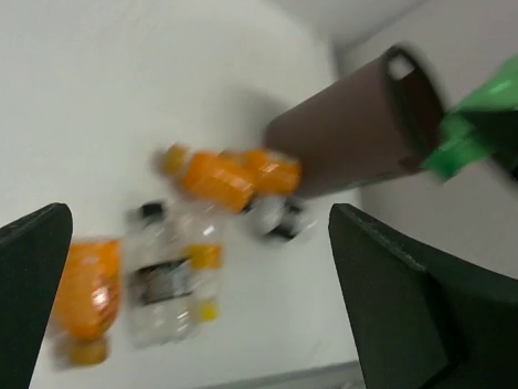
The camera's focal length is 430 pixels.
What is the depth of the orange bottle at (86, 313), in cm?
39.5
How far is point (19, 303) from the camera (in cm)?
11.2
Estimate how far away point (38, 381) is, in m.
0.391
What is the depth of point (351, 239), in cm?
12.6
